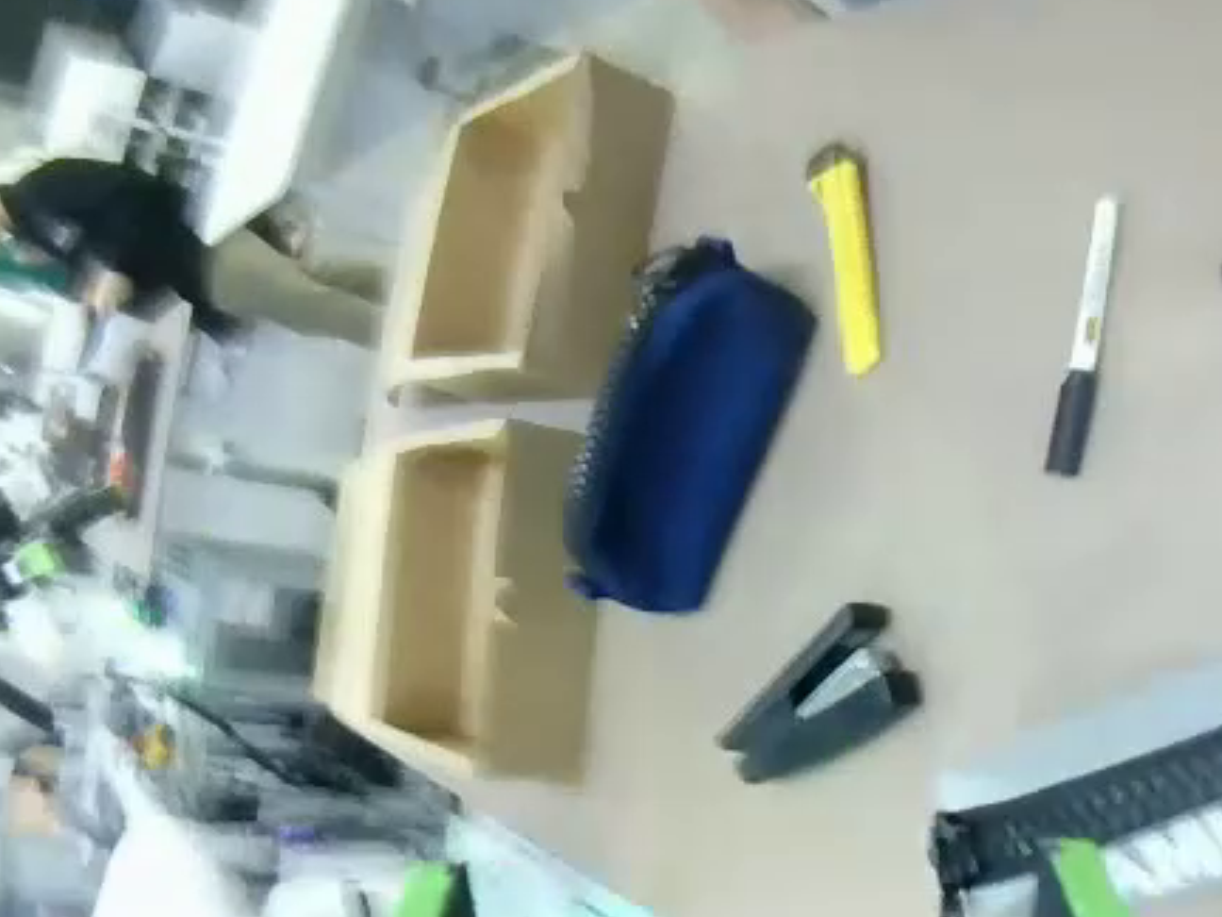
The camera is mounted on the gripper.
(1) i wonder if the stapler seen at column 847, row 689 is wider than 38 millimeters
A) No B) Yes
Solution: B
